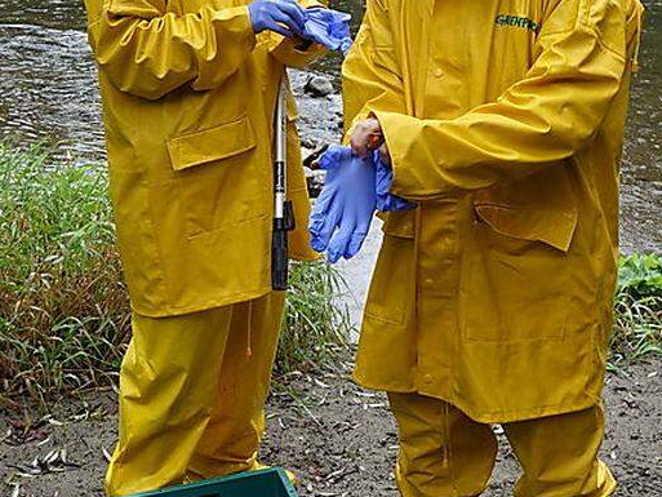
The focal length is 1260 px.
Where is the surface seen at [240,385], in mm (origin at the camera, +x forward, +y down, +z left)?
(3056, 328, 216)

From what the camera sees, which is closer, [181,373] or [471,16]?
[471,16]

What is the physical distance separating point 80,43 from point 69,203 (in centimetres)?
541

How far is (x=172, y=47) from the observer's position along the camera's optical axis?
253cm

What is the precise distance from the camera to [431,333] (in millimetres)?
2339

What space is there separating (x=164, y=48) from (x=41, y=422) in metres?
1.40

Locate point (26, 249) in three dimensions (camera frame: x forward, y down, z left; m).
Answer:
(3.85, 0.00, 0.92)

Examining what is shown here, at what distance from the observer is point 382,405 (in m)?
3.74

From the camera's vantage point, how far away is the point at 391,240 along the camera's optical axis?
2.37 m

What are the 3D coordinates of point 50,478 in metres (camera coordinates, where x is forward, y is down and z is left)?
(3.29, 0.59, 0.72)

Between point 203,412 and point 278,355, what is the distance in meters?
1.05

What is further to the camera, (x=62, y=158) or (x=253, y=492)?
(x=62, y=158)

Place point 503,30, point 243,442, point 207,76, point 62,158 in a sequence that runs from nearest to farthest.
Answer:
1. point 503,30
2. point 207,76
3. point 243,442
4. point 62,158

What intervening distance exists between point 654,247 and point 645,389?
2066 mm

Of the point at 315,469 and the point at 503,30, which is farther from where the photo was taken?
the point at 315,469

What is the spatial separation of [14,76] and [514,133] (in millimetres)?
6780

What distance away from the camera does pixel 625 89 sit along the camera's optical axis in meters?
2.17

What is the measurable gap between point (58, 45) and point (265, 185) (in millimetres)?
6833

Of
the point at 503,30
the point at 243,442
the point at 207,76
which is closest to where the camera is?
the point at 503,30

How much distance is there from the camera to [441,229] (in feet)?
7.48

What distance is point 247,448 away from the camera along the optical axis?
3131 mm

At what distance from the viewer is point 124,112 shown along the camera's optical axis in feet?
8.83

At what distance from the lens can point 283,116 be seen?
2.89m
